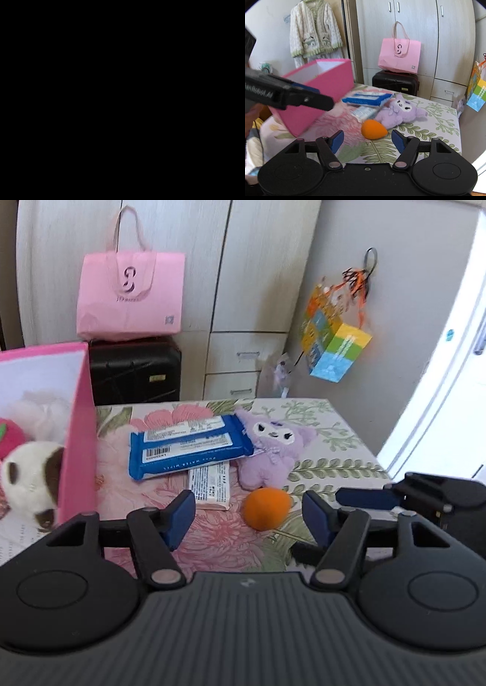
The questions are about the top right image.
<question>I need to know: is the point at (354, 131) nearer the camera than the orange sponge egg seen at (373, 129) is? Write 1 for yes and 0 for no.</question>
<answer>0</answer>
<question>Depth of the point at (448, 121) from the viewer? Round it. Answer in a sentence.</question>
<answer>From the lens, the point at (448, 121) is about 24 cm away.</answer>
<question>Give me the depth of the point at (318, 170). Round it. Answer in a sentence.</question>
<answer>The point at (318, 170) is at a depth of 5 cm.</answer>
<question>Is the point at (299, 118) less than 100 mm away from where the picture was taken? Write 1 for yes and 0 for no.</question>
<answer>0</answer>
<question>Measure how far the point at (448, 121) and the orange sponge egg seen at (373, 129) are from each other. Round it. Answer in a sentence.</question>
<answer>The segment joining the point at (448, 121) and the orange sponge egg seen at (373, 129) has a length of 21 cm.</answer>
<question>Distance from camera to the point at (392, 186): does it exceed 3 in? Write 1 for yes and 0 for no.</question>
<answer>0</answer>
